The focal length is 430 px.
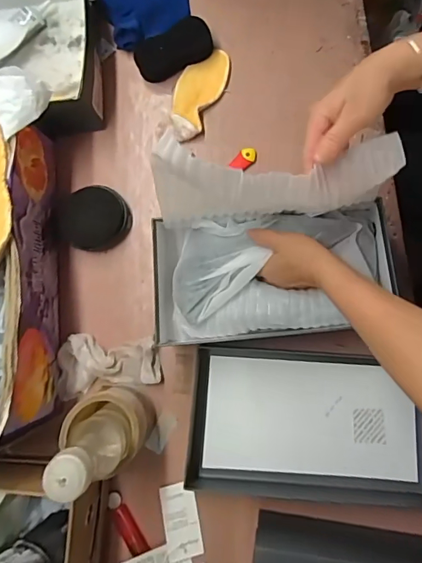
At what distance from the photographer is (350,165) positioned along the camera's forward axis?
0.397 m

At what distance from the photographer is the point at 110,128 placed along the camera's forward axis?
65.9 cm

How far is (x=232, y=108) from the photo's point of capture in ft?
2.052

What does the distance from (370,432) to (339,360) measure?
0.307 feet

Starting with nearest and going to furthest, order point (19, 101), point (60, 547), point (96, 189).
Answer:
1. point (19, 101)
2. point (60, 547)
3. point (96, 189)

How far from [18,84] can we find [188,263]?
11.89 inches

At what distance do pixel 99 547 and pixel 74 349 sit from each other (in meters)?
0.225

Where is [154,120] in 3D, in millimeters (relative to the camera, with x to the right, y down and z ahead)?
(-91, -261, 653)

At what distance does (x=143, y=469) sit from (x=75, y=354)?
0.169 m

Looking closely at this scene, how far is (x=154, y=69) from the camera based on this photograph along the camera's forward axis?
2.099ft

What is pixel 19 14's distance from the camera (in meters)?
0.632

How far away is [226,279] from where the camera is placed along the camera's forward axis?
1.789 feet

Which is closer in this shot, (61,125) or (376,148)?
(376,148)

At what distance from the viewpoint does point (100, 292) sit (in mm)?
648

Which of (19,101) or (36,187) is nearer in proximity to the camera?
(19,101)

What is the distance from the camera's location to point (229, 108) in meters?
0.627

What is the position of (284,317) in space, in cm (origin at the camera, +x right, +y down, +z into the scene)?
(9.3, 3.8, 54.1)

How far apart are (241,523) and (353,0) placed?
0.780 metres

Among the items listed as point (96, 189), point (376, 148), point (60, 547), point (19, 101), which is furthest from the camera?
point (96, 189)

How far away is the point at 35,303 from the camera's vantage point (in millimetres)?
572

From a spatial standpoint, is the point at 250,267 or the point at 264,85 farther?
the point at 264,85

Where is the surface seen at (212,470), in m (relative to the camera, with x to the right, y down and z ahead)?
(0.007, 0.225, 0.604)

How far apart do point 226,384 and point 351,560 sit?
0.738 ft
